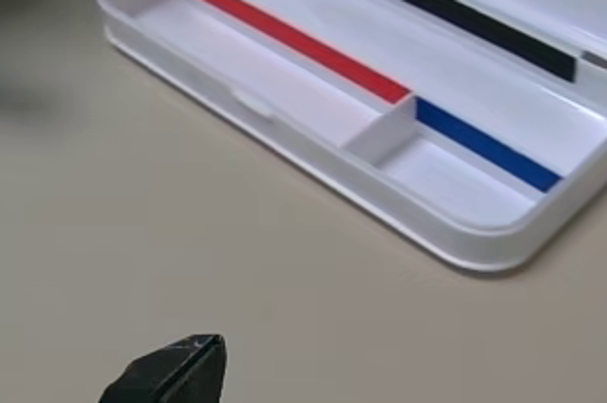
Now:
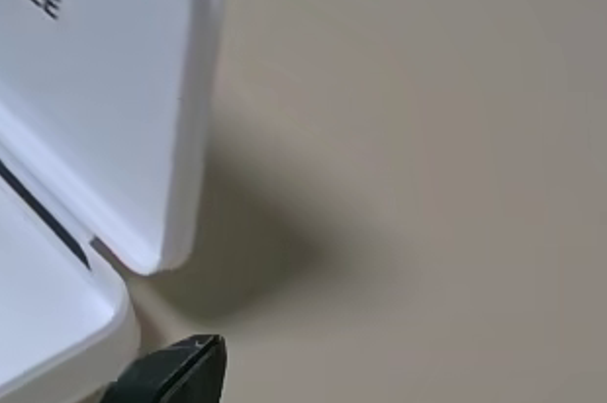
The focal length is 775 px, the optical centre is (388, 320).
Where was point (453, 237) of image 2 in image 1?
out of view
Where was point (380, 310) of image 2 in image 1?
[589, 293]
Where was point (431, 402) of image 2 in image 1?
out of view
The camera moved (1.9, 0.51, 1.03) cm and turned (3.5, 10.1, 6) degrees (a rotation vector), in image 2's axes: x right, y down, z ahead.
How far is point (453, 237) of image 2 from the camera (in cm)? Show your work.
Match in image 1: out of view, so can't triangulate
Depth by eye ~ 23.3 cm
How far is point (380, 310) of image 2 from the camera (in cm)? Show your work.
Match in image 1: (589, 293)
Lens distortion: small
With the camera's turn undone = (589, 293) rotated by (-3.5, -10.1, -6) degrees = (447, 327)
Shift in x = 447 - 380 = 67 px
Pixels from centre = 447 - 388 = 59 px
Depth = (focal length * move right - pixels from centre * move ahead) / shift = (775 * 1.9 - 59 * 1.03) / 67 = (1472.5 - 60.77) / 67 = 1411.73 / 67 = 21.1 cm
